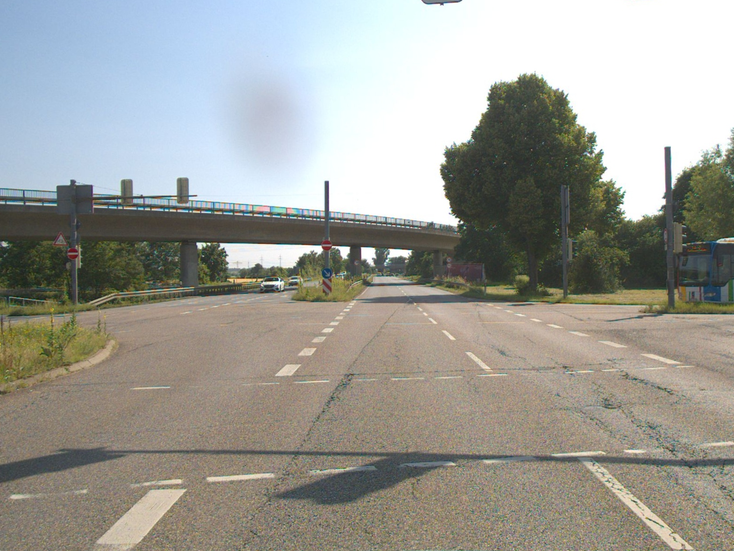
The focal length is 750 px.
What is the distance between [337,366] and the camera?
12550 mm

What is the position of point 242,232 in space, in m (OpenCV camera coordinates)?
(-12.46, -4.10, 76.24)

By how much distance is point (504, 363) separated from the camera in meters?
12.9

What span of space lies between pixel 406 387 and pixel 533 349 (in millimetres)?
5733

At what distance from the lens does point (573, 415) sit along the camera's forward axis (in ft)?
26.7

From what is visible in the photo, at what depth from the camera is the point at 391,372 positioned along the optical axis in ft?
38.7

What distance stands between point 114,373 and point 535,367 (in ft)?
22.3

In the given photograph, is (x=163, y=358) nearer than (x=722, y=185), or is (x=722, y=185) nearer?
(x=163, y=358)

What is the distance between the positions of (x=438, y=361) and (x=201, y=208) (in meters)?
58.0

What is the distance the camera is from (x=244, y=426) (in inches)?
299

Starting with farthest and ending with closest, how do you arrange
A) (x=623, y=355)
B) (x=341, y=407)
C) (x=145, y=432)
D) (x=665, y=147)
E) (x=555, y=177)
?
(x=555, y=177) > (x=665, y=147) > (x=623, y=355) > (x=341, y=407) > (x=145, y=432)

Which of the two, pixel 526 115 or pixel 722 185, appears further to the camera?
pixel 526 115

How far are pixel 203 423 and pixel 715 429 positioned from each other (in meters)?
5.20

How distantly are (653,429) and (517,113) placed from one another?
45.7m

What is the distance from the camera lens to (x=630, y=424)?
771 centimetres

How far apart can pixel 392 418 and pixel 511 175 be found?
44.2m

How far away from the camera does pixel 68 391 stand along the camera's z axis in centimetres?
1003

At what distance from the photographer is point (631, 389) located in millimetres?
9967

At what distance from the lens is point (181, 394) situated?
32.0 feet

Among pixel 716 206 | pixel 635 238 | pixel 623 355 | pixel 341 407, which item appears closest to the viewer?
pixel 341 407

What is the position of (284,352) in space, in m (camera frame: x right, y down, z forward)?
(-1.64, 1.45, 15.03)

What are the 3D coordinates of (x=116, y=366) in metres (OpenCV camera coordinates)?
(-4.18, 1.45, 12.82)

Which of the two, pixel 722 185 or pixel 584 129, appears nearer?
pixel 722 185
